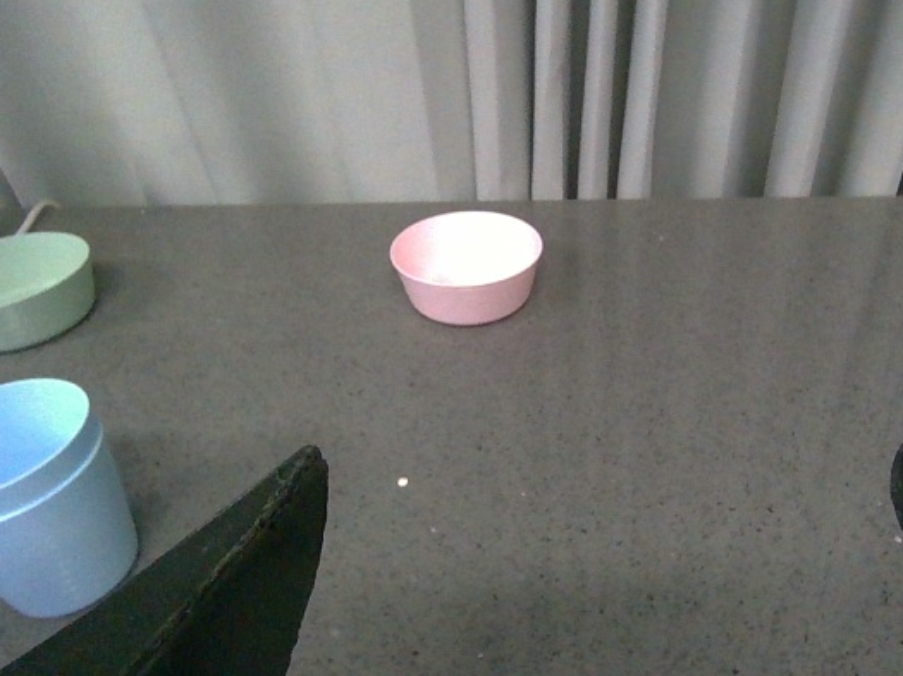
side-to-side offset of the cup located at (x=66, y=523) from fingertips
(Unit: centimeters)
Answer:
22.6 to the left
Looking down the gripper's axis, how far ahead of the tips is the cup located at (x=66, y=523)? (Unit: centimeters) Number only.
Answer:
13.9
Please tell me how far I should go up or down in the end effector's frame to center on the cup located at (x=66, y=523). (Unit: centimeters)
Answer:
16.6 down
